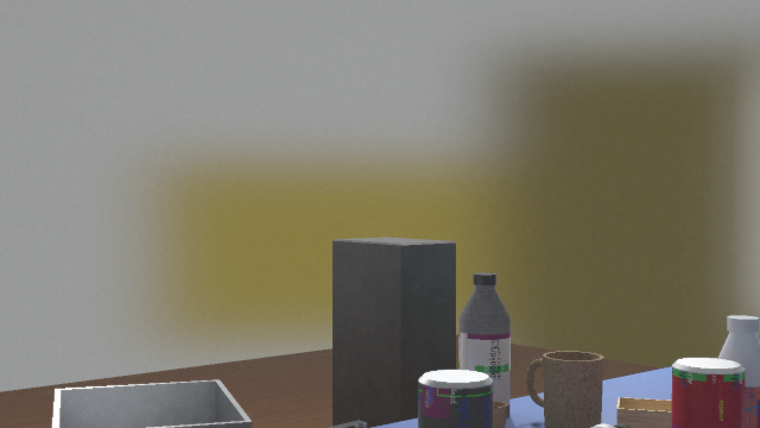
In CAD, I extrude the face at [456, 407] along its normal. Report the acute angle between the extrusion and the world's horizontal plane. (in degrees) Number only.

0

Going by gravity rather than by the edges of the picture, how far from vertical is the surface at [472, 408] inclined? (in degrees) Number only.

0

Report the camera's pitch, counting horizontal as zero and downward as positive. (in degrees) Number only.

1

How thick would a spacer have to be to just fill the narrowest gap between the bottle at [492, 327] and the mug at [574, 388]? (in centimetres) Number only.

2.0

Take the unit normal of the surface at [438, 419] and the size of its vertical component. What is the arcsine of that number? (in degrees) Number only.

0

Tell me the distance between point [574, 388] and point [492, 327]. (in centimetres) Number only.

12.6

